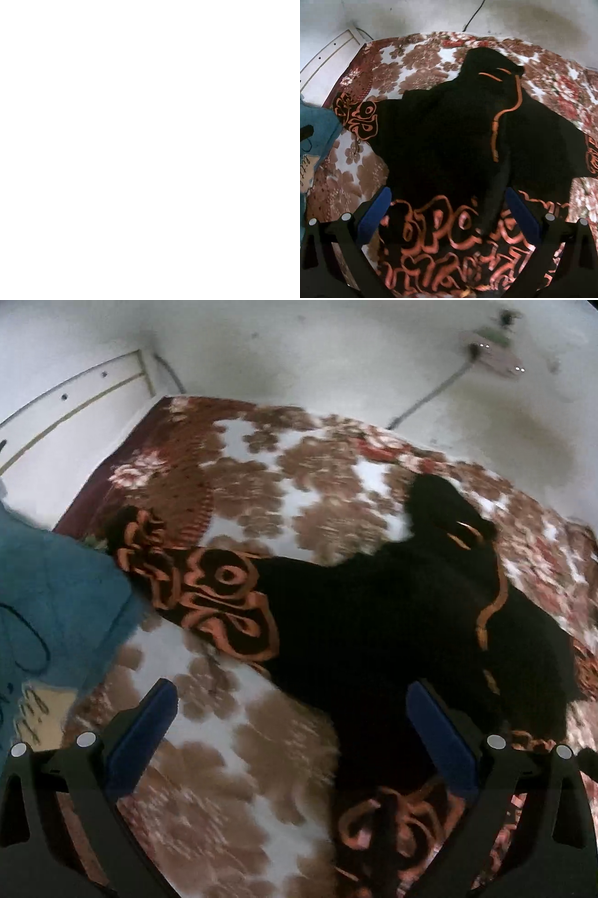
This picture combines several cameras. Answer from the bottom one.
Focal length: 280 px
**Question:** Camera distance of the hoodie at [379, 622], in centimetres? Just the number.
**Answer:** 40.3

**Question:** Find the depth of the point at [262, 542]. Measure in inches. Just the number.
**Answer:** 19.4

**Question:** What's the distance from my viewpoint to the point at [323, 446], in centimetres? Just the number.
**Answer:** 64.8

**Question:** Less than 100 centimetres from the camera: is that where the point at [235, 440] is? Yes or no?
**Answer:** Yes

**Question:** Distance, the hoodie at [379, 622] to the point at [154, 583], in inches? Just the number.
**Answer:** 13.1

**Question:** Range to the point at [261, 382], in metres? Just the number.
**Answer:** 0.655

